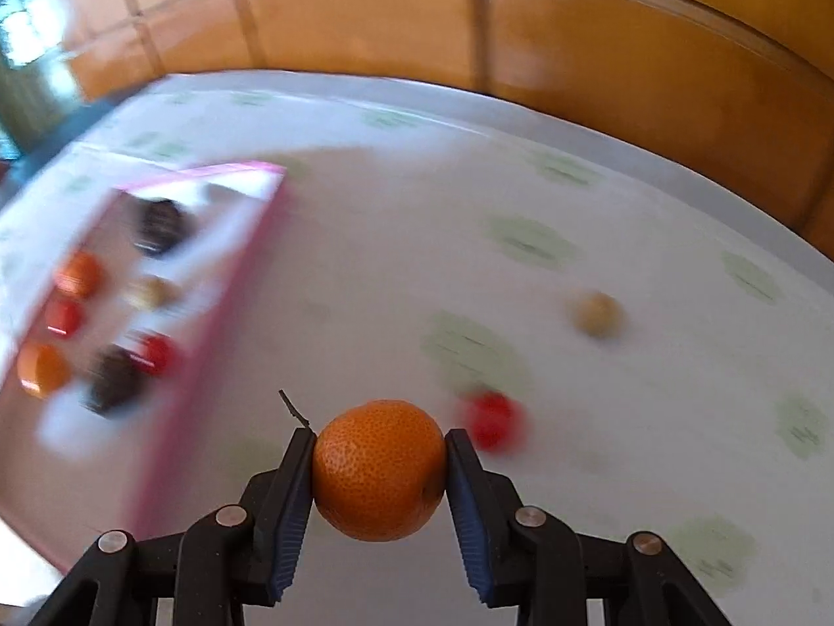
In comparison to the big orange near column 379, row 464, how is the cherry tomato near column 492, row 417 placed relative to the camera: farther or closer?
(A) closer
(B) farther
(B)
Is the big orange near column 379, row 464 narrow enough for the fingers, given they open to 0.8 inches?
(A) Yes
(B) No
(B)
